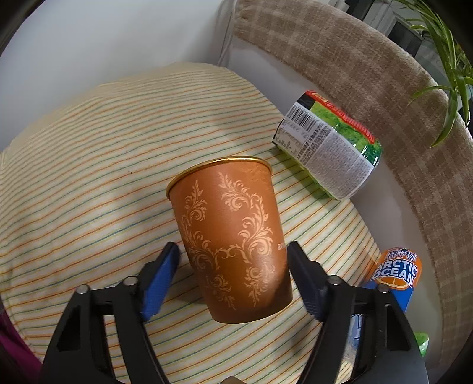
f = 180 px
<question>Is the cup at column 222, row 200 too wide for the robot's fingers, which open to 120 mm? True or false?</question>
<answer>false</answer>
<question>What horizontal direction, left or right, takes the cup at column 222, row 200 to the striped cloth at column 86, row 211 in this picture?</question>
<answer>left</answer>
